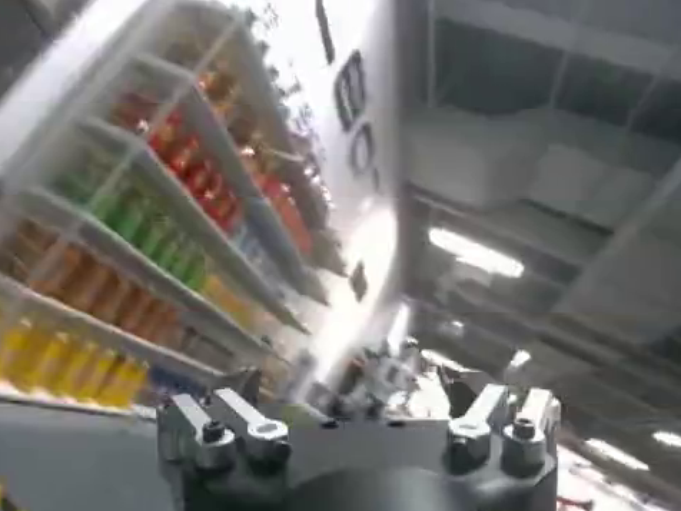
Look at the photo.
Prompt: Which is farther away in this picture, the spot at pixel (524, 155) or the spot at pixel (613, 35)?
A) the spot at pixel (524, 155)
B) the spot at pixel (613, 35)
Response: A) the spot at pixel (524, 155)

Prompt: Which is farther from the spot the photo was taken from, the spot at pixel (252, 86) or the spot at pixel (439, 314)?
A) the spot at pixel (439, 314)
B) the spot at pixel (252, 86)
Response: A) the spot at pixel (439, 314)

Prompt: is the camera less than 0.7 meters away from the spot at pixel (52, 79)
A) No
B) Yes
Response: A) No

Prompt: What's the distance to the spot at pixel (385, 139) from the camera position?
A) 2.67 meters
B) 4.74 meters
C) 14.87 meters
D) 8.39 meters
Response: B) 4.74 meters

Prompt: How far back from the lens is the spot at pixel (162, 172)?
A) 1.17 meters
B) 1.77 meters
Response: B) 1.77 meters

